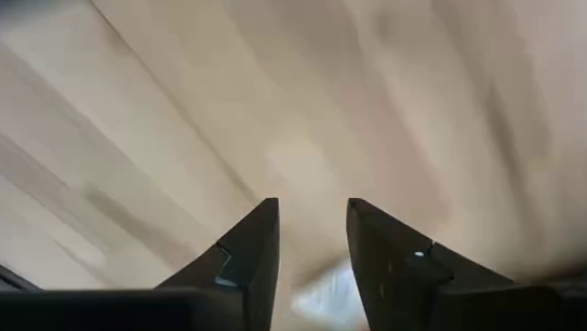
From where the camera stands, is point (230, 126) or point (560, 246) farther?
point (560, 246)

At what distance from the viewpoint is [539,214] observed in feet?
0.706

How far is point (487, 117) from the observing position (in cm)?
17.8

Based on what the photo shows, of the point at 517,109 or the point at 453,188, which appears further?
the point at 453,188

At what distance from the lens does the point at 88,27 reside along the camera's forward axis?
15.0 cm

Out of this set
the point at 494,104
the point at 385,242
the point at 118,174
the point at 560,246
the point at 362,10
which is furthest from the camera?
the point at 560,246

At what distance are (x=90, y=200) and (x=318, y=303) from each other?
166mm

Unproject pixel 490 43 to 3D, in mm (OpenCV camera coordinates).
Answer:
(88, -55, 157)

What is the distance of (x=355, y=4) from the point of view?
14.7 centimetres

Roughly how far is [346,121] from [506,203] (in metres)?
0.114

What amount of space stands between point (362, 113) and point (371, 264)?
4.07 inches

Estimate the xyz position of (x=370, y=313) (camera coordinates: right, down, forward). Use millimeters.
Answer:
(19, 37, 90)

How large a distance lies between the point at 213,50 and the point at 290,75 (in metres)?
0.037

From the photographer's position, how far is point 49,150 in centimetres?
18.6

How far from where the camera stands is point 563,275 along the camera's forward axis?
0.246 meters

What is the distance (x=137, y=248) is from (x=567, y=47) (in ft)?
0.853

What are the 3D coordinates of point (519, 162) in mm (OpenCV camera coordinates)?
(124, -2, 194)

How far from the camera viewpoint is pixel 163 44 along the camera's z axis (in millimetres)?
155

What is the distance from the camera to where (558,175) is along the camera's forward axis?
0.198m

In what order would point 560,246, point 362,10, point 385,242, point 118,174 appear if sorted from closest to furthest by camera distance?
point 385,242 → point 362,10 → point 118,174 → point 560,246

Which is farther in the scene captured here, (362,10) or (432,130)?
(432,130)

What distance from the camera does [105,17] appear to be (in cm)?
14.8

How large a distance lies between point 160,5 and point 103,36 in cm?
3.1
